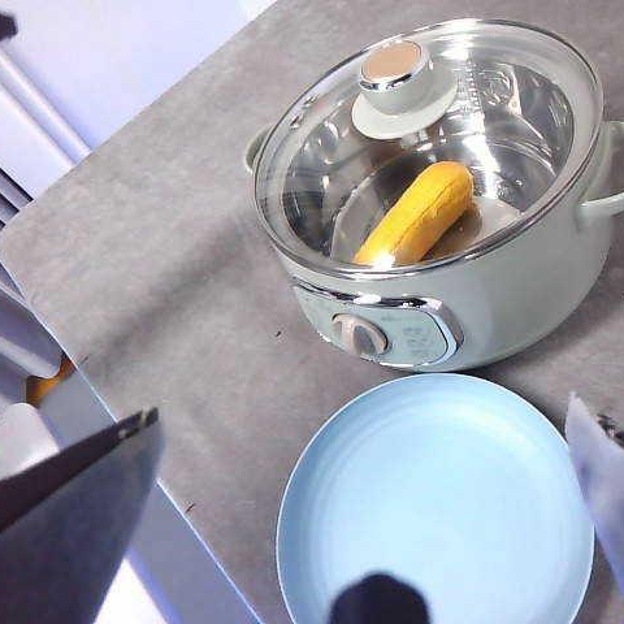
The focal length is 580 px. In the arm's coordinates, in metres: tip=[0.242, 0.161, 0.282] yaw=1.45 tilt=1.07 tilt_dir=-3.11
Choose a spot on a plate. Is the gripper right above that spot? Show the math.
Plate: at (438, 494)
Where the gripper would land: below the image
Error right in the image: about -0.024 m
Error up in the image: about 0.087 m
Image right, in the arm's axes = (cos(yaw), sin(yaw)) = (cos(1.45), sin(1.45)) = (0.121, 0.993)
Image up, in the arm's axes = (-sin(yaw), cos(yaw)) = (-0.993, 0.121)
Move = error right * image right + error up * image up = -0.024 * (0.121, 0.993) + 0.087 * (-0.993, 0.121) = (-0.089, -0.013) m
New position = tip + move = (0.242, 0.161) + (-0.089, -0.013) = (0.153, 0.148) m
Distance to move = sqrt((-0.089)^2 + (-0.013)^2) = 0.090 m
Lined up (within 0.02 m)? 0.090 >= 0.02, so no
